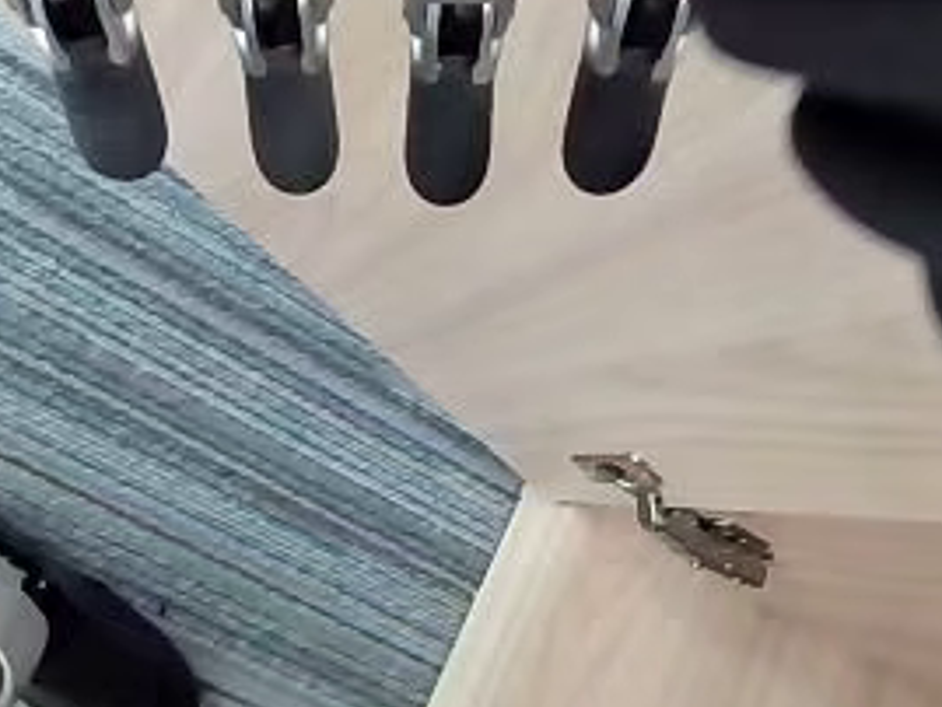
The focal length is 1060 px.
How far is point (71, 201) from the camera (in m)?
0.583
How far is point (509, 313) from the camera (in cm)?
42.4
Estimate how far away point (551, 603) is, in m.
0.582
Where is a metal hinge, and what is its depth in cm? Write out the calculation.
Position in the image: (677, 523)
Endpoints: (580, 455), (765, 574)
Size in the image = sqrt((765 - 580)**2 + (574 - 455)**2) = 220 px
True size ~ 10.5 cm
Depth = focal length * true size / size in the image = 1060 * 10.5 / 220 = 50.6 cm
